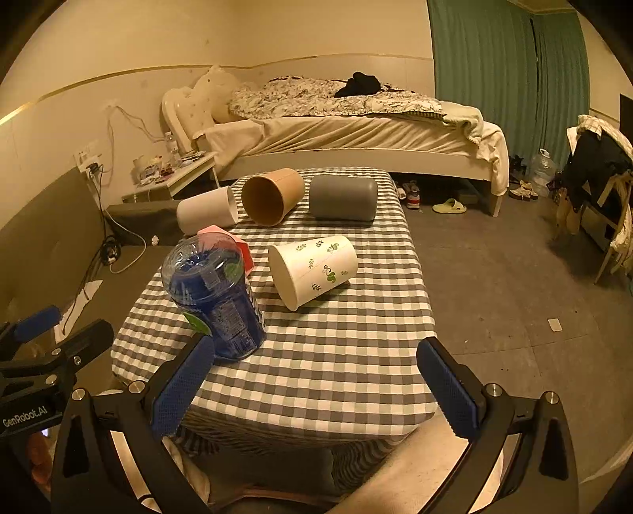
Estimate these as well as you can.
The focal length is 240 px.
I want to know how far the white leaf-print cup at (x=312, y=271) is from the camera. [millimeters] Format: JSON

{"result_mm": 233}

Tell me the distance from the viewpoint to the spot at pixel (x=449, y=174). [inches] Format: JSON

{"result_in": 47.0}

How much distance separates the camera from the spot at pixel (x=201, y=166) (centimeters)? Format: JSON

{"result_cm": 115.1}

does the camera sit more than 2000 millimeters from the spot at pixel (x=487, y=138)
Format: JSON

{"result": false}

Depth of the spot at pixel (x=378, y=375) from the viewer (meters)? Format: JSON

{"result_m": 0.195}

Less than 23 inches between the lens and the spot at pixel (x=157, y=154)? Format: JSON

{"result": false}

